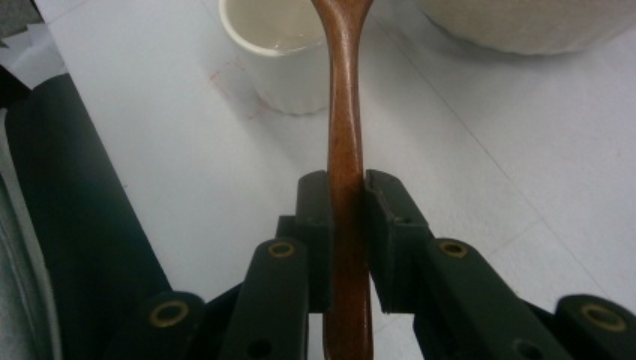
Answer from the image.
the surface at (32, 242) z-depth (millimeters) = 261
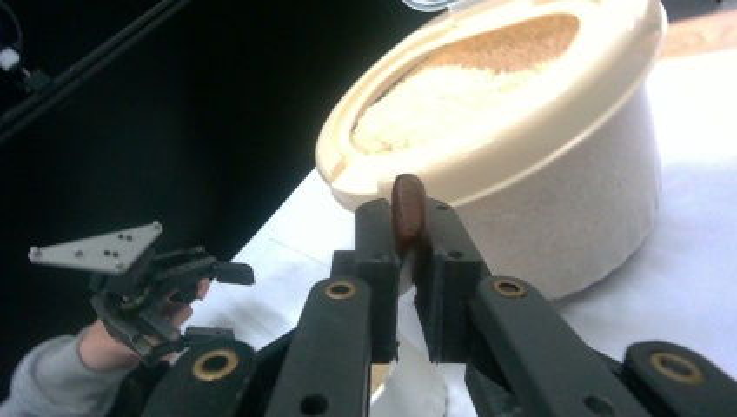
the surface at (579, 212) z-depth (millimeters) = 183
